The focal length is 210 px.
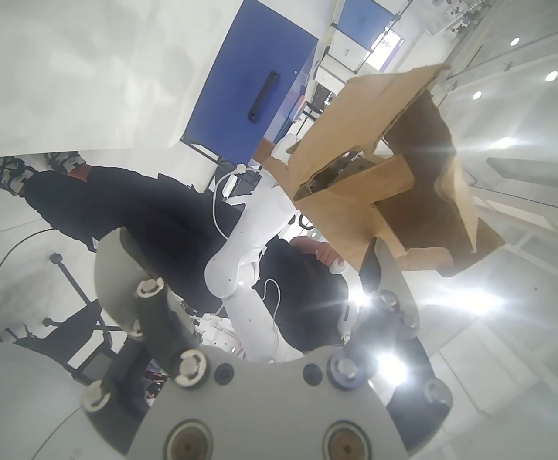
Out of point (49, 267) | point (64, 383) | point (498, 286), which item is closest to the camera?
point (64, 383)

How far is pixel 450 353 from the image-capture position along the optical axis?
4.08 meters

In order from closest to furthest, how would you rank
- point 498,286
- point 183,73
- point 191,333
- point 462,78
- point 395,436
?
1. point 395,436
2. point 191,333
3. point 183,73
4. point 498,286
5. point 462,78

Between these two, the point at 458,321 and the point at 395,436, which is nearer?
the point at 395,436

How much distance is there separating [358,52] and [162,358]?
20.078ft

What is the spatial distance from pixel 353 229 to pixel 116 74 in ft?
1.16

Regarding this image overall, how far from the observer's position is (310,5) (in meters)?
2.56

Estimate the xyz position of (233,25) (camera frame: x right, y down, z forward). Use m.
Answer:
(-0.098, -0.539, 0.519)

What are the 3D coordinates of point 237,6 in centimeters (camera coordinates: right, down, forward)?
(-6.7, -45.1, 39.1)

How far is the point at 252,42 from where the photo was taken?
53.0 cm

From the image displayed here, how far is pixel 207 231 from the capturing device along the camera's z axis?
2.222ft

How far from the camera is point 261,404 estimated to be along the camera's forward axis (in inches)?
2.04

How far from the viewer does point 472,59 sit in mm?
4264

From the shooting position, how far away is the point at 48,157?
808 millimetres

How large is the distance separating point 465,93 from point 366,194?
737.9cm

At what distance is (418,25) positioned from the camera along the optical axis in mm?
4405

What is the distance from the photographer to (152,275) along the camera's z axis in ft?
0.28

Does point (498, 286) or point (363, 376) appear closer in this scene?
point (363, 376)

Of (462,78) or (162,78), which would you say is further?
(462,78)

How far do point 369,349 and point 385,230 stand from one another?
7.7 cm

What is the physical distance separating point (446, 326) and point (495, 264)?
1.68 m

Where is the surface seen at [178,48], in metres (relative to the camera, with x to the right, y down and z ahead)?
(-0.153, -0.301, 0.327)

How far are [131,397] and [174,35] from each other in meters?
0.44
